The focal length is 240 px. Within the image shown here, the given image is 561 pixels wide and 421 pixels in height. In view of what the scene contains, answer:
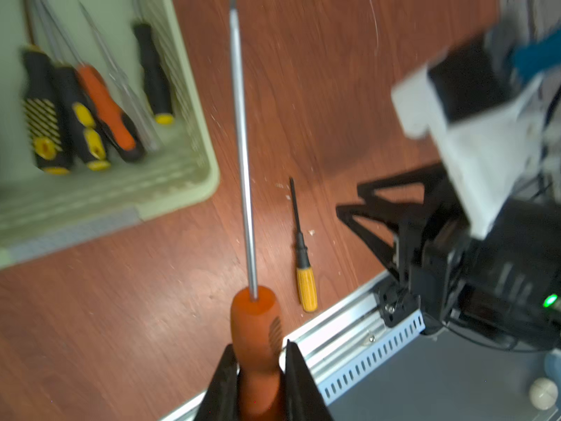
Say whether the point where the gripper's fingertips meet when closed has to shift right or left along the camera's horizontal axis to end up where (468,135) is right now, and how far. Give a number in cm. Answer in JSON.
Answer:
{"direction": "right", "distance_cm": 10.3}

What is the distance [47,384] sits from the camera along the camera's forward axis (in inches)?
8.85

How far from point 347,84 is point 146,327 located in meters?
0.37

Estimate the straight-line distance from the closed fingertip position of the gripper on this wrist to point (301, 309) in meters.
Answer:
0.25

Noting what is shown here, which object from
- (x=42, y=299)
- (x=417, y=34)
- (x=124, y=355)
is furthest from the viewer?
(x=417, y=34)

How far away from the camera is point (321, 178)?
1.032 feet

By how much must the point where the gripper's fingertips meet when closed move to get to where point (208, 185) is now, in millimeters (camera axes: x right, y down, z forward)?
(-50, -71, 91)

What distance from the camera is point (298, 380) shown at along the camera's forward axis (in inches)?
2.78

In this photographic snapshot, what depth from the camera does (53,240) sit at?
150 millimetres

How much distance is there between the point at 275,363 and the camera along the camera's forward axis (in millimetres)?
76

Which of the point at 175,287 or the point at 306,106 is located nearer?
the point at 175,287

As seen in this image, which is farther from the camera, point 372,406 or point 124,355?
point 372,406

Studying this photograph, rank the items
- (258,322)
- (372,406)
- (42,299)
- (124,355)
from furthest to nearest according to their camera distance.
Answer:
1. (372,406)
2. (124,355)
3. (42,299)
4. (258,322)

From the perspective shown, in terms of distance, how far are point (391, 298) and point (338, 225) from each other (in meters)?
0.15

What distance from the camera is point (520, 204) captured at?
0.14 meters

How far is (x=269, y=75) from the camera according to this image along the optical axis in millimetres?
275

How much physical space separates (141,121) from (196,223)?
0.370ft

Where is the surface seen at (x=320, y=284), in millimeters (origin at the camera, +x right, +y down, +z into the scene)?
(55, 97, 332)

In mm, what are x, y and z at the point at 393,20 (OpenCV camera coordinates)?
(148, -236, 330)

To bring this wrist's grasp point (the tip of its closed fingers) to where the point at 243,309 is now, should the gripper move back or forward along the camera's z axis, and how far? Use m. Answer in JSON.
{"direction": "back", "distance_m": 0.020}

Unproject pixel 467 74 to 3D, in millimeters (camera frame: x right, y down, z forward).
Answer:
(85, -58, 115)

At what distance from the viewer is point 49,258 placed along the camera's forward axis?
8.46 inches

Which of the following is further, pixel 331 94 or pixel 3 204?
pixel 331 94

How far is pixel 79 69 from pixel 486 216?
1.023ft

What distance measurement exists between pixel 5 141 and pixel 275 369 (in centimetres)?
28.8

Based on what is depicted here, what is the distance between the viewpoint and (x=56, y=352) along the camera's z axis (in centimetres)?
22.5

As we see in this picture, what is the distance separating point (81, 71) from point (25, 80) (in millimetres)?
50
